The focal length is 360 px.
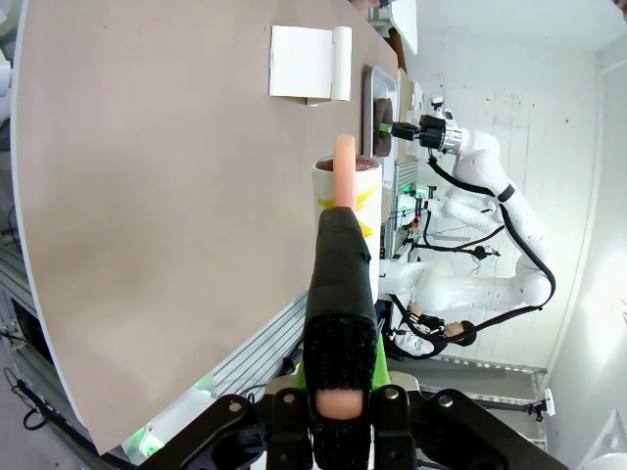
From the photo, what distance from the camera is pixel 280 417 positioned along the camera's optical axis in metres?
0.098

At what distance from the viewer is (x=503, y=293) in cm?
99.6

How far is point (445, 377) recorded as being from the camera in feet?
12.573

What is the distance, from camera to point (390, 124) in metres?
0.923

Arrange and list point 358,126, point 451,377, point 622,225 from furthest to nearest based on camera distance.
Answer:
1. point 451,377
2. point 622,225
3. point 358,126

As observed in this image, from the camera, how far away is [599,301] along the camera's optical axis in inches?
104.23

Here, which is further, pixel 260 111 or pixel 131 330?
pixel 260 111

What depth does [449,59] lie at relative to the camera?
10.885ft

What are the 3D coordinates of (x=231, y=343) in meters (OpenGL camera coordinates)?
(-0.110, -0.138, -0.453)

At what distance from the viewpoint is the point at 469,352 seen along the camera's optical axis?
4.003m

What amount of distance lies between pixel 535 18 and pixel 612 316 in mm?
2885

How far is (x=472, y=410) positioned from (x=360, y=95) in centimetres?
81.8

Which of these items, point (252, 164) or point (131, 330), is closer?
point (131, 330)

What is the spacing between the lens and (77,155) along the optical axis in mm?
223

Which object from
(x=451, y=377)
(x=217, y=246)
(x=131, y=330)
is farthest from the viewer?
(x=451, y=377)

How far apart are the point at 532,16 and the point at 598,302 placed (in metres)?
2.860

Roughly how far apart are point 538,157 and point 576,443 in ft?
9.646

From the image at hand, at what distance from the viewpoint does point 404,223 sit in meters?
2.307

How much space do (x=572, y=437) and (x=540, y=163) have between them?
2.850 m

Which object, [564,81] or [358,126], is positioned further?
[564,81]

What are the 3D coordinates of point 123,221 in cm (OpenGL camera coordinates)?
(-16.3, 1.6, -27.5)

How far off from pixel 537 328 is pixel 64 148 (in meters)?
4.505

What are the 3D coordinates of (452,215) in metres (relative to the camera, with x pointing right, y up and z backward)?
(0.911, 0.160, -2.229)
